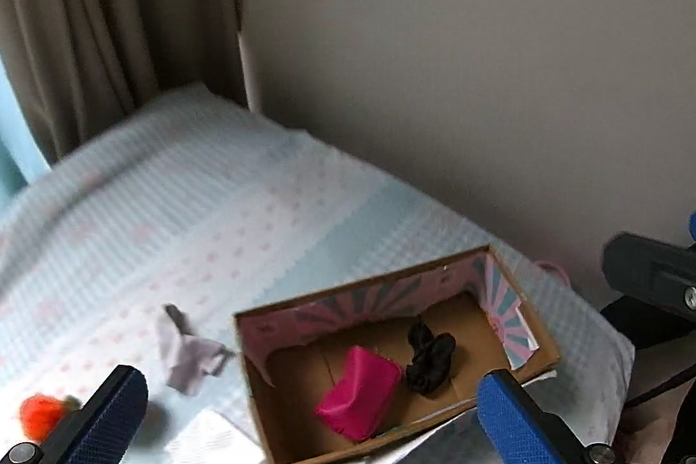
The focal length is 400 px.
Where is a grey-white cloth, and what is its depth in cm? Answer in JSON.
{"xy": [189, 354], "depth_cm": 47.0}
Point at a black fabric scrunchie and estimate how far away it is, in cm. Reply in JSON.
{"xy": [429, 357], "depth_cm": 45.6}
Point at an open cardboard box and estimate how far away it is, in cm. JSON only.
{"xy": [531, 363], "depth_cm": 39.7}
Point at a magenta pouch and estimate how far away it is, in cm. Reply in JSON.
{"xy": [359, 402], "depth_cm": 40.3}
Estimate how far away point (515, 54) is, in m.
0.487
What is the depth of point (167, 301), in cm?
53.5
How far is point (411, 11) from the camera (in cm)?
55.6
